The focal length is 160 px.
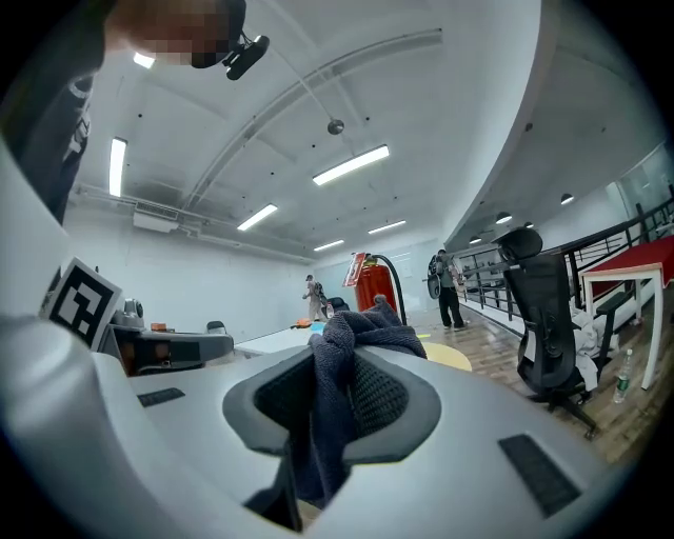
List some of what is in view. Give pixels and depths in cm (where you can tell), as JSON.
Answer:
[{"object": "cloth", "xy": [339, 385]}, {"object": "extinguisher", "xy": [370, 283], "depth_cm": 49.8}]

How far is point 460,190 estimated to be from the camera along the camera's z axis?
98.73 inches

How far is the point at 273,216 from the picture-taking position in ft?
15.071

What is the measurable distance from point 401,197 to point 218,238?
217.48 inches

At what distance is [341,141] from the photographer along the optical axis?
2.509m

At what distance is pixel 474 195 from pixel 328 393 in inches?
131.50

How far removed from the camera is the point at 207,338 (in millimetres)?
134

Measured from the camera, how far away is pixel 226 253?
13.384ft

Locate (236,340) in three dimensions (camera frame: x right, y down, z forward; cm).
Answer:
(-269.2, 201.6, 375.0)

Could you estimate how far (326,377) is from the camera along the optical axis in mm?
86

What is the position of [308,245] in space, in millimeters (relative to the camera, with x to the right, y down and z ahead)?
(-1117, -904, 6609)

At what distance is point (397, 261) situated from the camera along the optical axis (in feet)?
18.284

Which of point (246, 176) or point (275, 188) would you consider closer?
point (246, 176)

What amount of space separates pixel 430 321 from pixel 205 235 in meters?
5.866

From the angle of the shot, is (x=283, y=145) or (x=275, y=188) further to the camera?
(x=275, y=188)

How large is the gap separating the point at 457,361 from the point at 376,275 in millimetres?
519

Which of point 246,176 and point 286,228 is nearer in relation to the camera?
point 246,176

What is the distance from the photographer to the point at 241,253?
4500 millimetres
